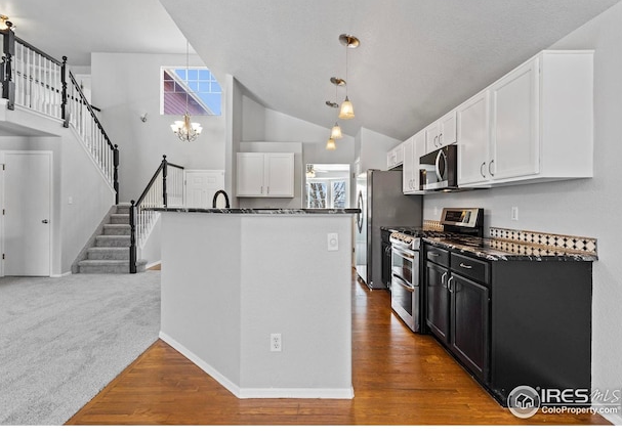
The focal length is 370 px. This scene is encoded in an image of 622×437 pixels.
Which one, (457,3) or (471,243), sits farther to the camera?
(471,243)

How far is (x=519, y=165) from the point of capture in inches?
98.7

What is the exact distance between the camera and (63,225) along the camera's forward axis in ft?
20.6

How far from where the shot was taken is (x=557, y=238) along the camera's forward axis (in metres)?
2.58

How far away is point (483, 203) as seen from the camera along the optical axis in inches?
149

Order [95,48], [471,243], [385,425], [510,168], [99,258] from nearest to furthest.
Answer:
[385,425] → [510,168] → [471,243] → [99,258] → [95,48]

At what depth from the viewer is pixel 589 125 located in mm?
2291

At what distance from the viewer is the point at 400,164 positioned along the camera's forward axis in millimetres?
5574

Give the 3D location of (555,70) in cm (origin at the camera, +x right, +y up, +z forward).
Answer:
(150, 91, 228)

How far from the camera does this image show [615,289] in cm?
214

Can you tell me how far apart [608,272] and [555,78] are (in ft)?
3.98

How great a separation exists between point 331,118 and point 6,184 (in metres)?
5.84

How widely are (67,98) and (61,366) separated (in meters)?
5.40

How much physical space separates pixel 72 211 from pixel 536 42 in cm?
716

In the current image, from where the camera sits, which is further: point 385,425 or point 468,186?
point 468,186

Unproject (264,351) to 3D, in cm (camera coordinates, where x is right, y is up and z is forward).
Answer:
(-31, -89, 243)

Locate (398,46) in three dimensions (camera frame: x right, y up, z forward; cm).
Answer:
(84, 167, 357)

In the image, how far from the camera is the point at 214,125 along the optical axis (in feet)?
28.6

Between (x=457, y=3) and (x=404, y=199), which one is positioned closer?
(x=457, y=3)

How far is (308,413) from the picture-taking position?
222 cm

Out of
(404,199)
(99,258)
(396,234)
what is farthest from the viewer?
(99,258)

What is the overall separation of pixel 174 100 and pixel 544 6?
8.24 meters

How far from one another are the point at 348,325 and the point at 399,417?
601 millimetres
